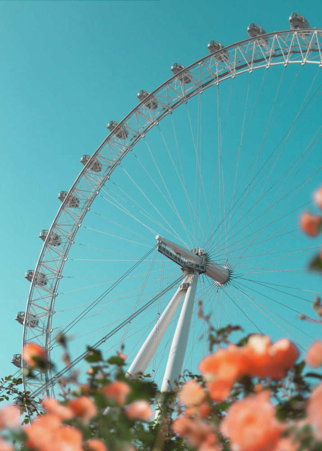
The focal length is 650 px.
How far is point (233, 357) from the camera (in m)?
0.90
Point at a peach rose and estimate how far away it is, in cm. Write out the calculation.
Pixel: (223, 370)
Edges: (209, 393), (239, 347)
Size in the image = sqrt((239 - 209)^2 + (393 - 347)^2) = 55 px
Physical size ≈ 7.6 cm
Depth = focal length * physical size / size in the image = 650 * 7.6 / 55 = 89.8 cm
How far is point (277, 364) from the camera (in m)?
0.93
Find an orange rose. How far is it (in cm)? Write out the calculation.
Pixel: (269, 356)
Edges: (243, 351), (295, 361)
Size in the image = sqrt((295 - 243)^2 + (361 - 351)^2) = 53 px
Physical size ≈ 7.4 cm
Depth = focal length * physical size / size in the image = 650 * 7.4 / 53 = 90.8 cm
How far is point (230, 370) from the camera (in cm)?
89.3
